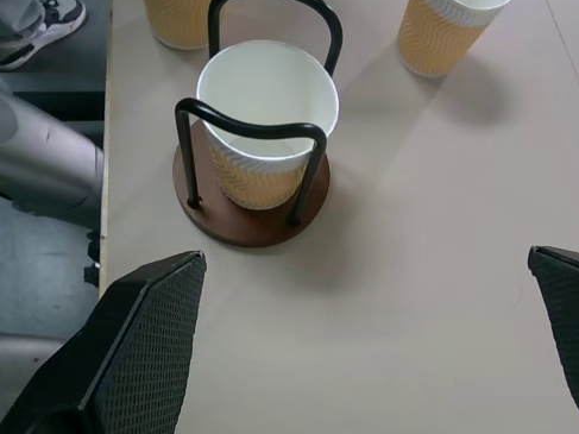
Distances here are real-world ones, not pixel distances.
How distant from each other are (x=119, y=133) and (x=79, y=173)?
198 mm

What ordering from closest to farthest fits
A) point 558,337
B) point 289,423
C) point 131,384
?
point 131,384 < point 558,337 < point 289,423

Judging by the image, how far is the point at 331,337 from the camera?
29.7 centimetres

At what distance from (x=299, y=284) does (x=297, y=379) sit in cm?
5.9

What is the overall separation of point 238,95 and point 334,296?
14.2cm

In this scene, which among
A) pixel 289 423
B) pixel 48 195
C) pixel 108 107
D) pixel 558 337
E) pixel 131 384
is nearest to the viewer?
pixel 131 384

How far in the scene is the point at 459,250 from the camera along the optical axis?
32.8 cm

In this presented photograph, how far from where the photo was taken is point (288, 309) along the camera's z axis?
0.300 m

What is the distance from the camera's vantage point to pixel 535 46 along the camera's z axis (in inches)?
15.85

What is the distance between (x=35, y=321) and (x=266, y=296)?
2.812 feet

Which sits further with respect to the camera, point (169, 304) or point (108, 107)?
point (108, 107)

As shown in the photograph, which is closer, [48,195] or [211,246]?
[211,246]

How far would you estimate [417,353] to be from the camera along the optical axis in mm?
300

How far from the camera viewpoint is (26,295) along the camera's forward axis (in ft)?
3.259

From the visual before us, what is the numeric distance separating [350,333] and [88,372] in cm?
25.1

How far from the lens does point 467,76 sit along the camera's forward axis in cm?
38.5

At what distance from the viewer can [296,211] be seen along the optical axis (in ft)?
0.950

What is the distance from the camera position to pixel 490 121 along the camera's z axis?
371 mm

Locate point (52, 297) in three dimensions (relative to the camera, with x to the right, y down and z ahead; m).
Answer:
(-0.489, 0.168, 0.997)

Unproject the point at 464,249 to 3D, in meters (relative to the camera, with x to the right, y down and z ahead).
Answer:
(0.125, 0.023, 0.328)

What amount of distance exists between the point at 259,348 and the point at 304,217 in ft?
0.293

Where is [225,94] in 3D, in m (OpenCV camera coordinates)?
(-0.033, -0.064, 0.245)

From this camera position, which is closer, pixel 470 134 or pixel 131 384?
pixel 131 384
